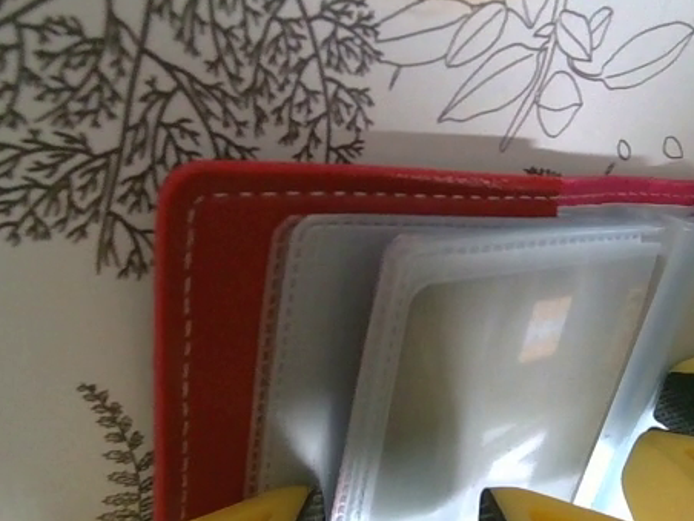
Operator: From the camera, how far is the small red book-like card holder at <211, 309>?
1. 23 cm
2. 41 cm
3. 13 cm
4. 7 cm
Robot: 4
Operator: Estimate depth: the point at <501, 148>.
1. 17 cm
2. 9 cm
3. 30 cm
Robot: 2
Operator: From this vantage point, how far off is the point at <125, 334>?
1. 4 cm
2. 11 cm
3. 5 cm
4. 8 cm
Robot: 4
